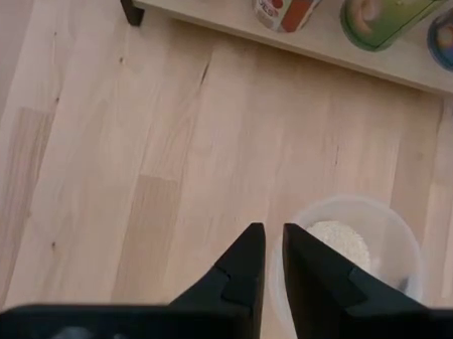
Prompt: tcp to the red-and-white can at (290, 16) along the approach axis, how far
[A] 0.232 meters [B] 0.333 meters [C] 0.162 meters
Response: A

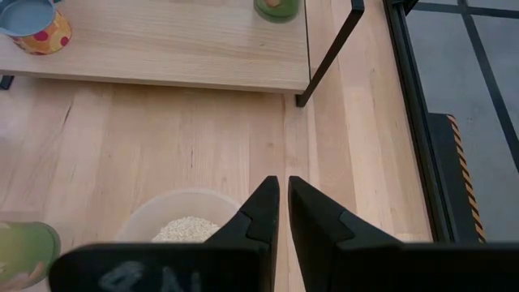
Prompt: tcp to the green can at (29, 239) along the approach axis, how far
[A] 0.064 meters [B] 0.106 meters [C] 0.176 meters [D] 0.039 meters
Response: B

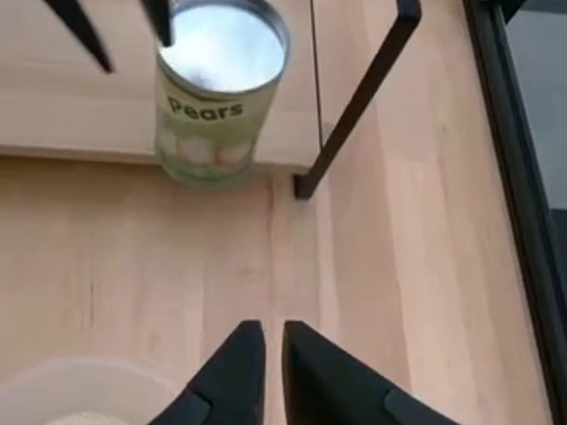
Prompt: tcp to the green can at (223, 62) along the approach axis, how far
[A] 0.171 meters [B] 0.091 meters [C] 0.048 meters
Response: A

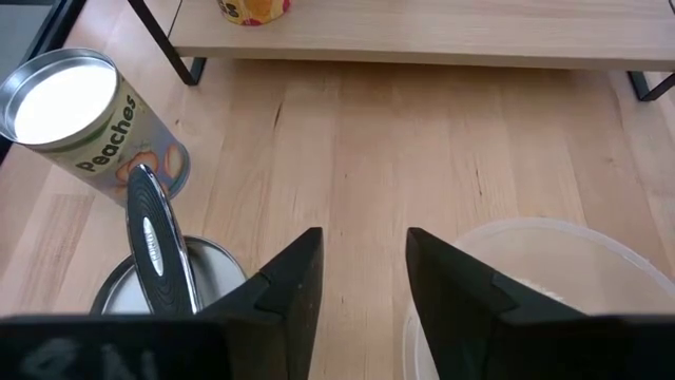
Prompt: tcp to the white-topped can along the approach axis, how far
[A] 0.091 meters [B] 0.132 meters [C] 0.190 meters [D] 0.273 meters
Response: A

